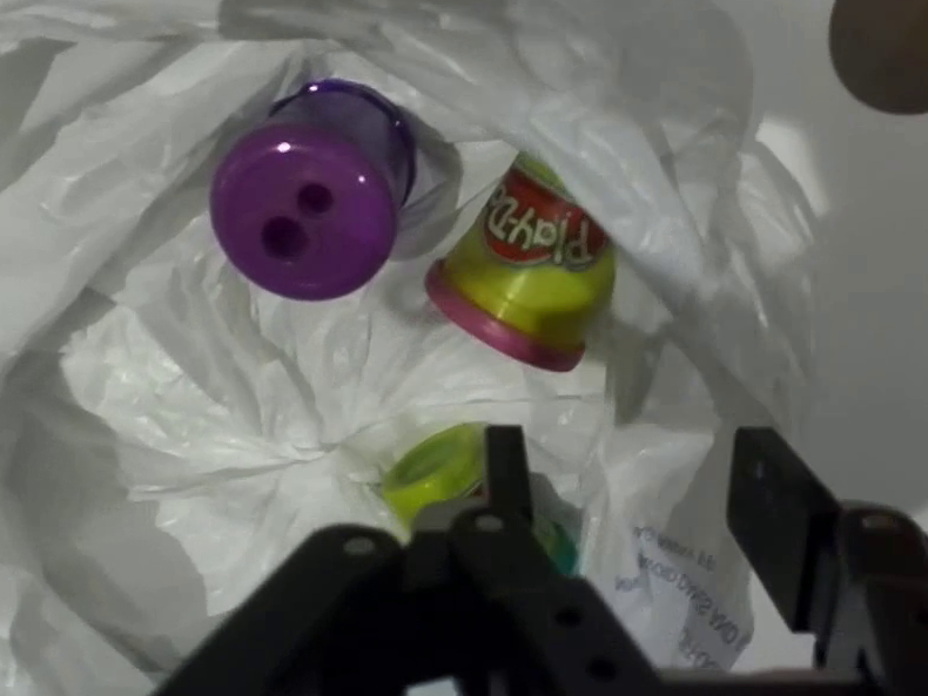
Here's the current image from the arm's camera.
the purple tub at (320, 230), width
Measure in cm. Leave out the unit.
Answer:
4.3
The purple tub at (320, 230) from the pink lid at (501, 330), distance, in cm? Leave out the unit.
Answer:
5.5
